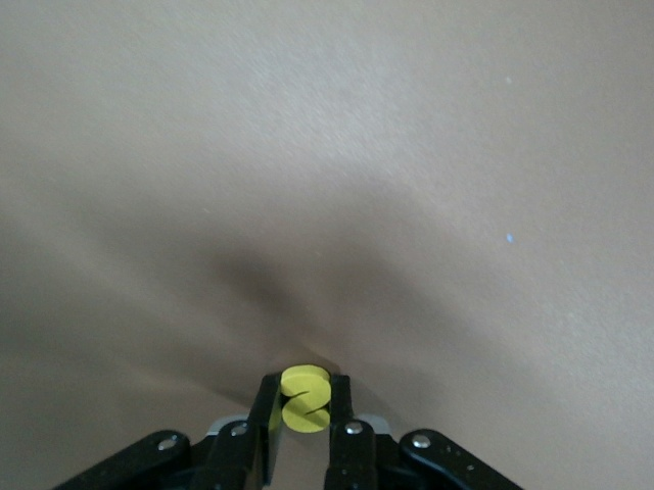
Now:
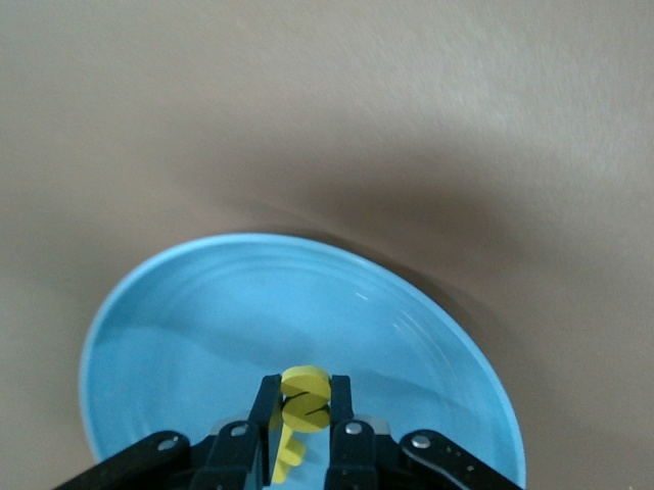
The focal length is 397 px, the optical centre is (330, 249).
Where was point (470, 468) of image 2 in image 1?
on the gripper
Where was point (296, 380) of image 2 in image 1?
moved
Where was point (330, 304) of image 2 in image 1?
out of view
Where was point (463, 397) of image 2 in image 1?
out of view
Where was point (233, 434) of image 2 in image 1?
on the gripper
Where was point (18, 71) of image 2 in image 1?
out of view
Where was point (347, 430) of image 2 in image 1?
on the gripper
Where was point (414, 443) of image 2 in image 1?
on the gripper
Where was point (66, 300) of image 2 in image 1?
out of view
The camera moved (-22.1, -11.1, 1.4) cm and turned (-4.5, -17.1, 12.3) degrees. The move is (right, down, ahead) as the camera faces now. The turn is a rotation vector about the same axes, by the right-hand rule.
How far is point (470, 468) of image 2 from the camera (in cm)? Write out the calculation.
Match in image 1: it moves with the camera, so can't triangulate
Estimated depth ≈ 9.8 cm
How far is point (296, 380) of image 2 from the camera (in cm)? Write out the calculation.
Match in image 1: it moved, so can't triangulate
Estimated depth ≈ 14.4 cm
